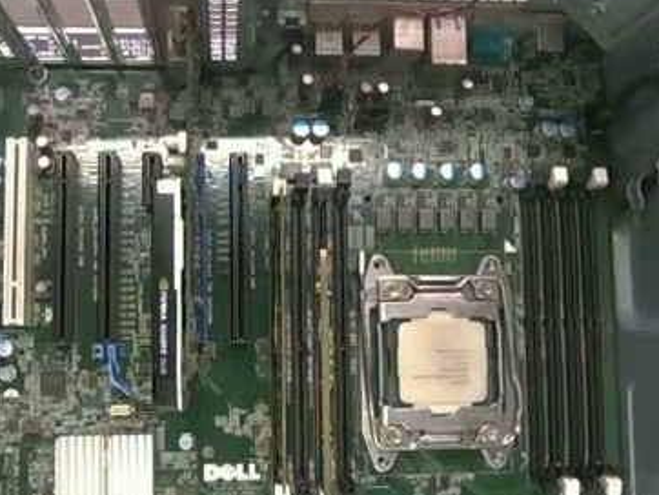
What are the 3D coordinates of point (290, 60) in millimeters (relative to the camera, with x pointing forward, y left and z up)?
(359, 20, 92)

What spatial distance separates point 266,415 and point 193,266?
92mm

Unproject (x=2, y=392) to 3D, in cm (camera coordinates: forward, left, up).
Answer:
(32.1, 15.1, -6.7)

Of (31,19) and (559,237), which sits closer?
(31,19)

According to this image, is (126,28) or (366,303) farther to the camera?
(366,303)

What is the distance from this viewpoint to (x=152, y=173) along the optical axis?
339 millimetres

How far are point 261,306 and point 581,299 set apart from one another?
0.522ft

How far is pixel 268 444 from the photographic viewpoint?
335 millimetres

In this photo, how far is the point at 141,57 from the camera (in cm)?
33.8

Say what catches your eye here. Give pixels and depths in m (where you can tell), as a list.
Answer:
- CPU socket [441,363]: 0.344 m
- ram [326,386]

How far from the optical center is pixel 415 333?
0.34 meters

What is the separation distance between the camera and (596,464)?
0.35 m

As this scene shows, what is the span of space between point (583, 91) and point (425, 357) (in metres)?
0.16

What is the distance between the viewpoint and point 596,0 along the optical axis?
312mm

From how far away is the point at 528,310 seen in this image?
0.36 m

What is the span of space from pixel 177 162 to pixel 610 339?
22.9 centimetres

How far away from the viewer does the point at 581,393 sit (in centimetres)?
35.7

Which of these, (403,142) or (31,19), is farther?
(403,142)
